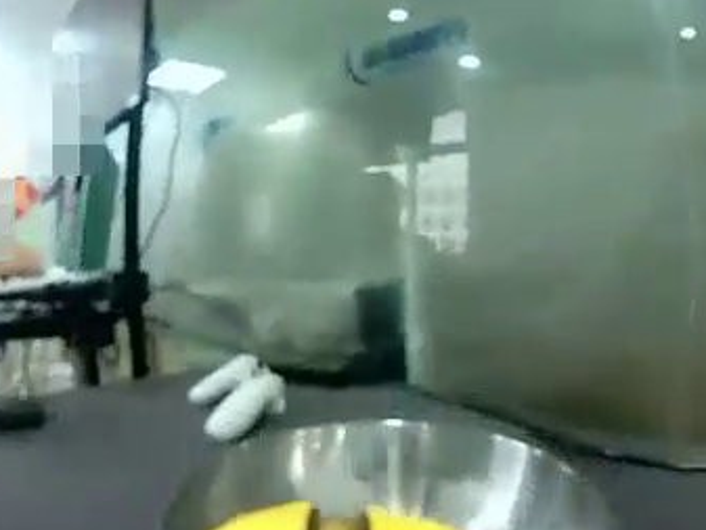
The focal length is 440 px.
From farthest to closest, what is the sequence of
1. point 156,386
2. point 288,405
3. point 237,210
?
point 237,210
point 156,386
point 288,405

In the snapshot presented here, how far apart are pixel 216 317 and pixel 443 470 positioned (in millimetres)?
958

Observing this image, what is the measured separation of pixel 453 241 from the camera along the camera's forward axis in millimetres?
624

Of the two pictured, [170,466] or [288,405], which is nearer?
[170,466]

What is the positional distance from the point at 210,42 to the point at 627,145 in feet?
3.615

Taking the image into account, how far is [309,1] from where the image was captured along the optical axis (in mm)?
816

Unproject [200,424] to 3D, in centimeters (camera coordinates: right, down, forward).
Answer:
(-18.8, 19.4, 49.3)

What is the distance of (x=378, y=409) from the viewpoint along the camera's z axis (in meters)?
0.550

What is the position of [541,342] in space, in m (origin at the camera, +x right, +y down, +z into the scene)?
(0.246, 0.097, 0.530)

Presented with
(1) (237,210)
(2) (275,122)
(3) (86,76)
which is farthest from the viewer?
(1) (237,210)

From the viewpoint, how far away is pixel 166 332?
1.309 meters

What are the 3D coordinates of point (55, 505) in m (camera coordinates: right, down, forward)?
(-0.252, 0.198, 0.268)

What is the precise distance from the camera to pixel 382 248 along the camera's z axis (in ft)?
2.372

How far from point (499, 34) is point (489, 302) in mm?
383

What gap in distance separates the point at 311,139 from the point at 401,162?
0.748 ft

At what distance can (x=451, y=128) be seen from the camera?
2.005ft

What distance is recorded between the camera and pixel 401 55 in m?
0.666

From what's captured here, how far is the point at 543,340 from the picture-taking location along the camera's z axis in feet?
1.734

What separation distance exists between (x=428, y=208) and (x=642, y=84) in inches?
14.17

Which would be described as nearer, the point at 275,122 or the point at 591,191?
the point at 591,191

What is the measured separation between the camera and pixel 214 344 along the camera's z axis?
3.647 feet

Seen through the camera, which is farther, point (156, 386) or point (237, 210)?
point (237, 210)

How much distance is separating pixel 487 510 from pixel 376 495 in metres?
0.067
